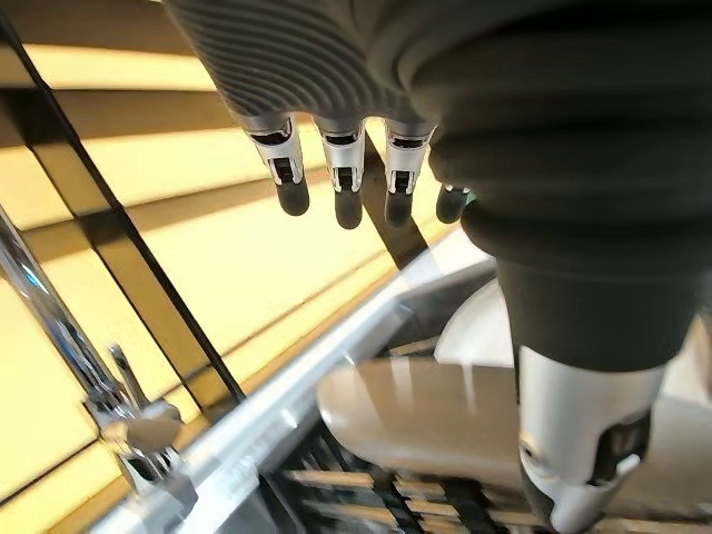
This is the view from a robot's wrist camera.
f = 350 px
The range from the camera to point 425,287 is 0.636 m.
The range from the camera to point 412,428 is 0.142 m.
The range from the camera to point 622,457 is 0.073 m.
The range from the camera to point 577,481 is 0.080 m.
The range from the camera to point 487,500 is 0.162 m.
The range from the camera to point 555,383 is 0.072 m.
